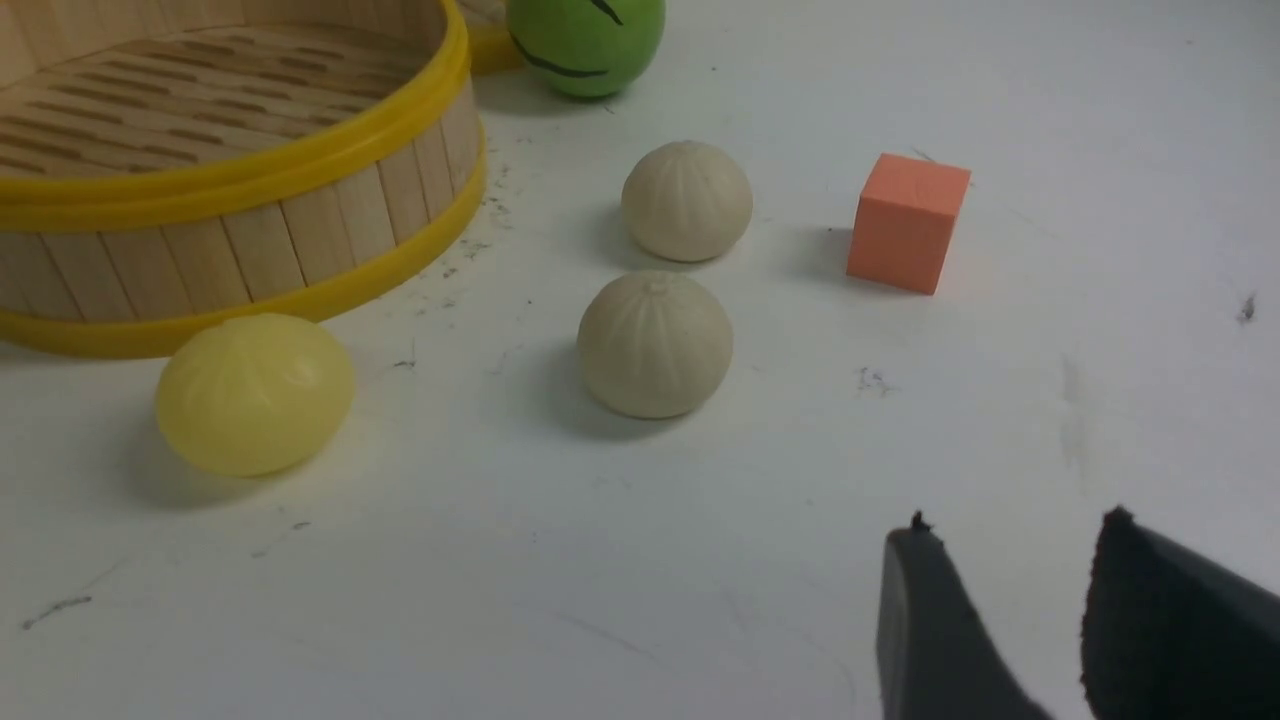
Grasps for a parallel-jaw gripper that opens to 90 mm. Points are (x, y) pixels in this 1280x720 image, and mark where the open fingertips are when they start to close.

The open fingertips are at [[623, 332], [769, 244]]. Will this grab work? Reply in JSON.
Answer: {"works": false, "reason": "finger_hits_object"}

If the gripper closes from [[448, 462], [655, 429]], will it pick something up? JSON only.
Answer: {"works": false, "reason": "misses"}

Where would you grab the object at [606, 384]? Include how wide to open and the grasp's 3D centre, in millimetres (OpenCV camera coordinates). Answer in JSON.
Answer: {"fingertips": [[559, 388], [749, 365]], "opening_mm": 62, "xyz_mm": [-1, 0, 293]}

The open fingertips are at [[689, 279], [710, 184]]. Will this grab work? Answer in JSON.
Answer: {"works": true}

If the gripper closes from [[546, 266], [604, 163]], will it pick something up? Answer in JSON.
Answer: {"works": false, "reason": "misses"}

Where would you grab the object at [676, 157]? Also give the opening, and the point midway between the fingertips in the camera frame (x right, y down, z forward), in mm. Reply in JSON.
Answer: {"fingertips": [[591, 228], [780, 226]], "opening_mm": 75, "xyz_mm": [10, -59, 357]}

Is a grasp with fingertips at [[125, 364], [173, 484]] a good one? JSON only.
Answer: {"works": false, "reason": "slips"}

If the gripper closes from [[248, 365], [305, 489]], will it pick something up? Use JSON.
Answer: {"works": true}

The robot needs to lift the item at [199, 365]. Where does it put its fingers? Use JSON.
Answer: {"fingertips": [[155, 435], [381, 399]]}

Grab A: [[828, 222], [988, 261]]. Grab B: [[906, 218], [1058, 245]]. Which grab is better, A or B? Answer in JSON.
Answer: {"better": "A", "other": "finger_hits_object"}

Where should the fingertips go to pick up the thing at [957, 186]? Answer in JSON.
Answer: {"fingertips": [[832, 228], [979, 263]]}

